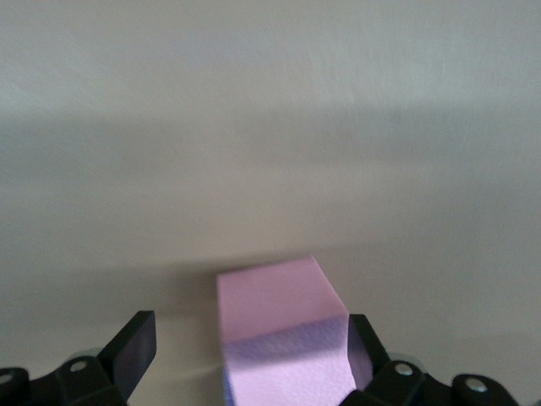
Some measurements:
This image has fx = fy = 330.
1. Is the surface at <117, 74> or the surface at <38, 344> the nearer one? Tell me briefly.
That's the surface at <117, 74>.
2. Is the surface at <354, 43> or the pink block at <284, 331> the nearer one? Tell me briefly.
That's the pink block at <284, 331>.
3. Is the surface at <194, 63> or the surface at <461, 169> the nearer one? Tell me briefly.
That's the surface at <194, 63>.
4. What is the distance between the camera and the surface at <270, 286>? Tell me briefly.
Its depth is about 0.178 m.
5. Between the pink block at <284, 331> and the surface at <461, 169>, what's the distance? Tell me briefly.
That's roughly 0.150 m.
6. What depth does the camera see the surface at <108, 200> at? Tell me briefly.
Roughly 0.177 m from the viewpoint.
